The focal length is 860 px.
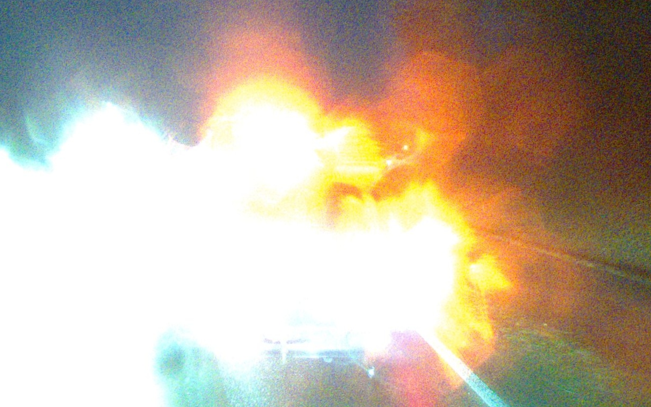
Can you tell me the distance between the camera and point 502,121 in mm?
31833

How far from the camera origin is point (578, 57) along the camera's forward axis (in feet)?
79.6

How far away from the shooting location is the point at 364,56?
5385 millimetres

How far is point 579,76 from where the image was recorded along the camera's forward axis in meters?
23.8

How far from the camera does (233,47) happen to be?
203 inches

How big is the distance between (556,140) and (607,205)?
5.19 metres

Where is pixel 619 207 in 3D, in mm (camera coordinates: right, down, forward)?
(6341, 75, 19025)

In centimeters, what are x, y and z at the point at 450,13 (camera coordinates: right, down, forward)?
(540, -783, 3733)

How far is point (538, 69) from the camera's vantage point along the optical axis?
27.8m

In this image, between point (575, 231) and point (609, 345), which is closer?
point (609, 345)

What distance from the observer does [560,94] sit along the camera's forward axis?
24329mm

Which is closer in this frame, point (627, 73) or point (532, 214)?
point (627, 73)

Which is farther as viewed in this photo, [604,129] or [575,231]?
[604,129]

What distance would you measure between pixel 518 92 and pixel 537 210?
790cm

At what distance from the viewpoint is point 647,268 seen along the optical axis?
14389mm

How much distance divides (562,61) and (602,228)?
7826mm

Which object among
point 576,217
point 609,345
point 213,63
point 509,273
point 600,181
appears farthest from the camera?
point 600,181

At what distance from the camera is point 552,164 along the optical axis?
2546 cm

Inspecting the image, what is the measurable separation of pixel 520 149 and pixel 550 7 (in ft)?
17.2

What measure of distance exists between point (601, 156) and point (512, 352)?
15312 millimetres

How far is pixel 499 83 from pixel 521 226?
10.7 m

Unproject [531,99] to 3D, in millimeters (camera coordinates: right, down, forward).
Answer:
(6591, -3188, 27947)

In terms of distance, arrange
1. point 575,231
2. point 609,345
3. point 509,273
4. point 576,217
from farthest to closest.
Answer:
point 576,217
point 575,231
point 509,273
point 609,345
